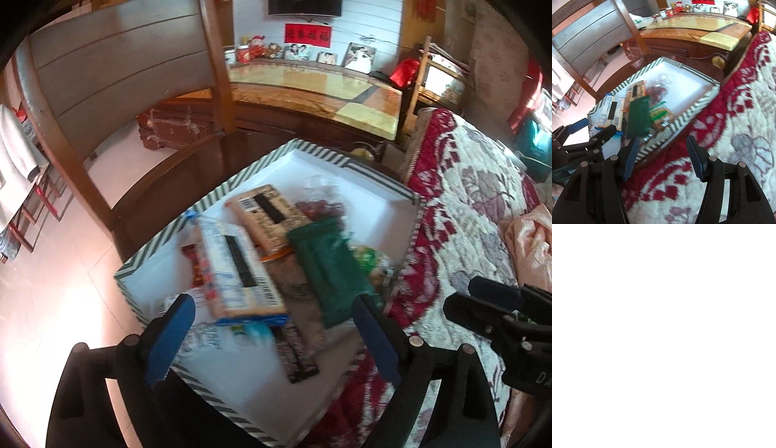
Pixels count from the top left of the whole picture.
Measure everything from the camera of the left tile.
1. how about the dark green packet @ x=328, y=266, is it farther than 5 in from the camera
yes
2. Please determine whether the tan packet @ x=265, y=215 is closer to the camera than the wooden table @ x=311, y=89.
yes
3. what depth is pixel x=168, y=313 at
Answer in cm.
Maybe 8.6 cm.
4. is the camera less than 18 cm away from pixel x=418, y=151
no
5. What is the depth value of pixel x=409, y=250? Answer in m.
About 0.186 m.
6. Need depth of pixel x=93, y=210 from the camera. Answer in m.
0.225 m.
